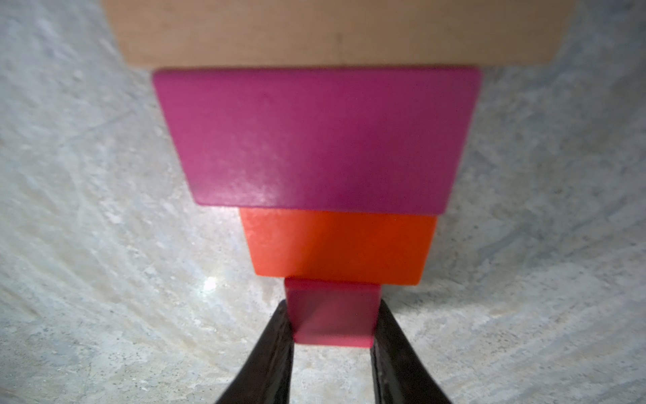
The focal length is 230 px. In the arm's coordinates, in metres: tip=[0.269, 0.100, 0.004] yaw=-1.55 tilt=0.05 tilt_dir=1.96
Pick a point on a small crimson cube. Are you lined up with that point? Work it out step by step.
Small crimson cube: pixel (334, 321)
Going straight down, the gripper lands at: (329, 329)
Error right in the picture ≈ 0.001 m
Error up in the picture ≈ 0.014 m
Picture right, in the arm's axes = (cos(yaw), sin(yaw)) = (cos(-1.55), sin(-1.55)) = (0.021, -1.000)
Picture up, in the arm's axes = (-sin(yaw), cos(yaw)) = (1.000, 0.021)
Move = error right · picture right + error up · picture up = 0.001 · (0.021, -1.000) + 0.014 · (1.000, 0.021) = (0.014, -0.001) m
Target = tip + move = (0.269, 0.100) + (0.014, -0.001) = (0.283, 0.099) m
Distance to move = √(0.014² + (-0.001)²) = 0.014 m
Lined up (within 0.02 m)? 0.014 < 0.02, so yes
